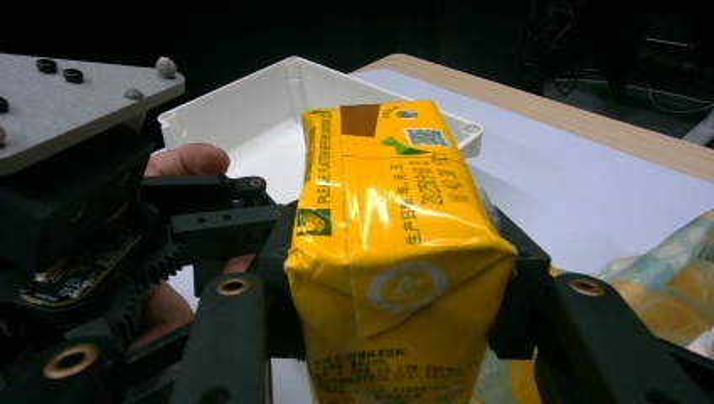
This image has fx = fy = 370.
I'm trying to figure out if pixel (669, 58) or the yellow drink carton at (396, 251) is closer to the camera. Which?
the yellow drink carton at (396, 251)
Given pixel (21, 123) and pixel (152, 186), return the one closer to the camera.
pixel (21, 123)
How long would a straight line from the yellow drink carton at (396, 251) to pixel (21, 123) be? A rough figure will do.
~87 mm
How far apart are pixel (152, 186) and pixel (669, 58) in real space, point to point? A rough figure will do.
~2298 mm
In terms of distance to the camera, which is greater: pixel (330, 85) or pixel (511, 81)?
pixel (511, 81)
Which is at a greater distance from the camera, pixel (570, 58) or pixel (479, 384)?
pixel (570, 58)
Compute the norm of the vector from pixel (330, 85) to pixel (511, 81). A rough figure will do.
~1441 mm
